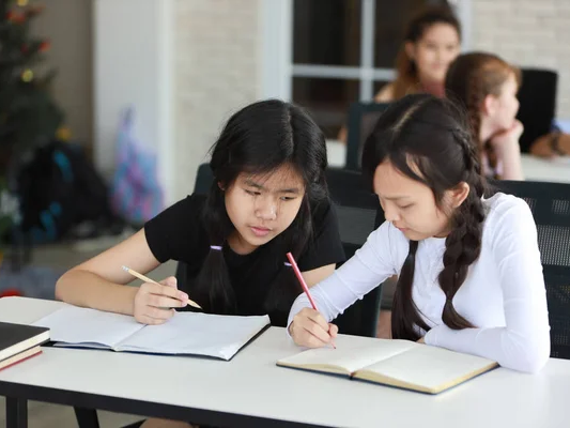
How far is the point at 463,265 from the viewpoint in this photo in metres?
1.78

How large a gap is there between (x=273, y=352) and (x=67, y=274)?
21.4 inches

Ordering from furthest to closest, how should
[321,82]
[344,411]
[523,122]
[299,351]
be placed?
1. [321,82]
2. [523,122]
3. [299,351]
4. [344,411]

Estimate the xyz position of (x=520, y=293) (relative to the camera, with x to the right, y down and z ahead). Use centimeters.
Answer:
(38, 13, 165)

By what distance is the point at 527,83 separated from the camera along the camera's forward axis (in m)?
4.33

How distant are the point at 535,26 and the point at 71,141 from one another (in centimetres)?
255

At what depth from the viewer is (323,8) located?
17.6ft

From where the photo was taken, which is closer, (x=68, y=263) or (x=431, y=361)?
(x=431, y=361)

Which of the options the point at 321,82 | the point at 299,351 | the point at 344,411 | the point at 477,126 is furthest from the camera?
the point at 321,82

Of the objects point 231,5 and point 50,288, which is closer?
point 50,288

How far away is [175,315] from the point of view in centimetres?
190

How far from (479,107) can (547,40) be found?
1.90 meters

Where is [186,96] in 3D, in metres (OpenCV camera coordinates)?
(-0.55, -0.65, 5.67)

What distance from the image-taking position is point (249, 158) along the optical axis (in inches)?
77.4

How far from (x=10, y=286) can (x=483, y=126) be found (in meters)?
2.41

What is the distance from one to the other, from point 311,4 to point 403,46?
131 centimetres

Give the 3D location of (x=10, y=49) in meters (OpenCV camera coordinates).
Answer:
(-1.29, -0.77, 4.75)

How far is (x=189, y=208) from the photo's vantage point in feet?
7.07

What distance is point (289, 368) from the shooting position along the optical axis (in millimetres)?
1638

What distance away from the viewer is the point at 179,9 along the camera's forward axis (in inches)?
220

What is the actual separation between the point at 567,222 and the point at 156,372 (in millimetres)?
837

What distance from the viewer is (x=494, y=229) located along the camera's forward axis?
5.75ft

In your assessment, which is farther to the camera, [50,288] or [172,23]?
[172,23]
